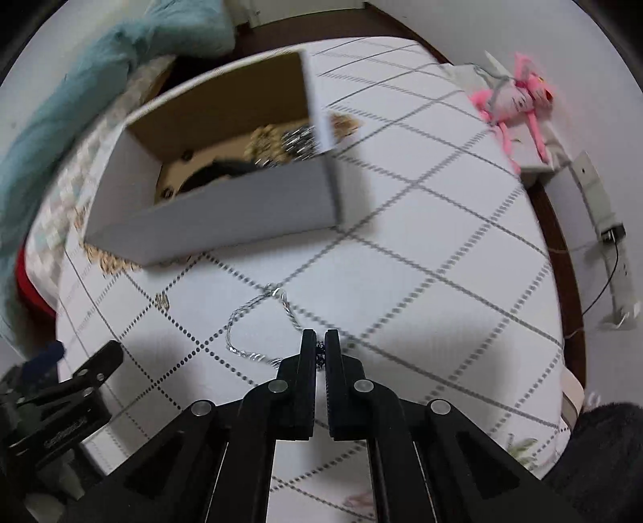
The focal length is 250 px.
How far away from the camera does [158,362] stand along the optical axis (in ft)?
0.516

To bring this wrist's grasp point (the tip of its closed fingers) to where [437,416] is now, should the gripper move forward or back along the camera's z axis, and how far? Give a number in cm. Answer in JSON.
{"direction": "back", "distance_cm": 7.3}

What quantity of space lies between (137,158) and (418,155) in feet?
0.815

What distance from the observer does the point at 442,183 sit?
0.519 feet

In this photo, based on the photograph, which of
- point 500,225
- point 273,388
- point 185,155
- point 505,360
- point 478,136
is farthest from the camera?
point 185,155

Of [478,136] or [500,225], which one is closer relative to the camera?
[500,225]

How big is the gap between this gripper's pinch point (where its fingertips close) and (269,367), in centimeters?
4.3

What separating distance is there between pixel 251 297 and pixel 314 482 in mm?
134

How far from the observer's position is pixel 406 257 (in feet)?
0.491

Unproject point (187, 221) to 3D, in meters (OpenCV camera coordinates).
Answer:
(-0.076, -0.030, 0.126)

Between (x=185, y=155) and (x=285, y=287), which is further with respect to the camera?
(x=185, y=155)

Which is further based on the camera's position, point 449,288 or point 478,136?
point 478,136

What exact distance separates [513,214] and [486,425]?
0.501 feet

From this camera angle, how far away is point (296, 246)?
162mm

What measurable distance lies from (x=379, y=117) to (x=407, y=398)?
21.7 cm

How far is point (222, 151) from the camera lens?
195mm

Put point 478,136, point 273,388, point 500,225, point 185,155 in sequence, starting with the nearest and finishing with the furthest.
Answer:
point 273,388
point 500,225
point 478,136
point 185,155

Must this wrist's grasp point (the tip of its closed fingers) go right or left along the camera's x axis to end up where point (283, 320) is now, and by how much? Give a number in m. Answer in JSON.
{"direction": "left", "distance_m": 0.024}

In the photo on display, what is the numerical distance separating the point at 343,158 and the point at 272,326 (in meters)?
0.132

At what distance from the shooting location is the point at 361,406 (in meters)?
0.068

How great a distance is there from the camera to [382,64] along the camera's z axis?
0.674 feet

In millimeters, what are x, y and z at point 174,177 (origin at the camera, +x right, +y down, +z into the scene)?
(-141, -93, 198)

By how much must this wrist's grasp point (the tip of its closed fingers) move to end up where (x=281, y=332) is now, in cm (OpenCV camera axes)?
(-2.5, 0.0, 2.1)

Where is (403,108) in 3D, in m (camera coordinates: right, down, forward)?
(0.077, -0.151, 0.182)

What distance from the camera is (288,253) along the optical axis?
6.39 inches

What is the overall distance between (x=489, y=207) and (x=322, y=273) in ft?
0.436

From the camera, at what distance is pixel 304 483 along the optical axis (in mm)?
121
